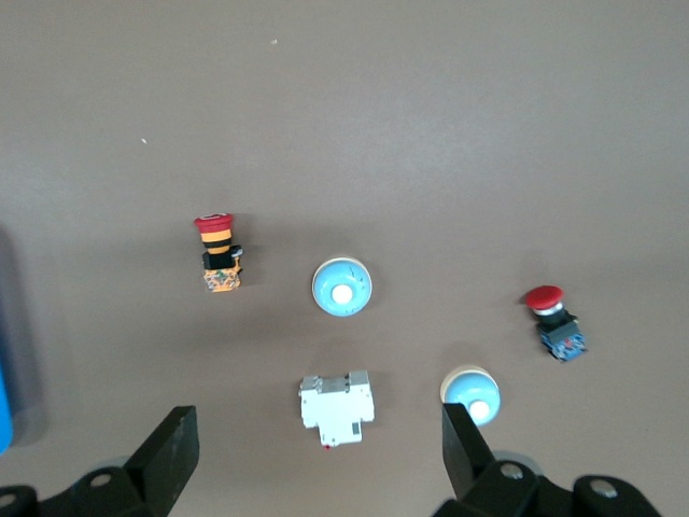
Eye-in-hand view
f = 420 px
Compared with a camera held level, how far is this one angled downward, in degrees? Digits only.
80
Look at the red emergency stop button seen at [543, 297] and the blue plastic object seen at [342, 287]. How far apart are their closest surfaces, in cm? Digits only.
17.1
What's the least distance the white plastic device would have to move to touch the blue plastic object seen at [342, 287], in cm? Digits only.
7.5
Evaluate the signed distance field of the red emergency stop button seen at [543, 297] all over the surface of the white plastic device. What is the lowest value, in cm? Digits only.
19.0
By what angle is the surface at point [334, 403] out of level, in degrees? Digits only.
2
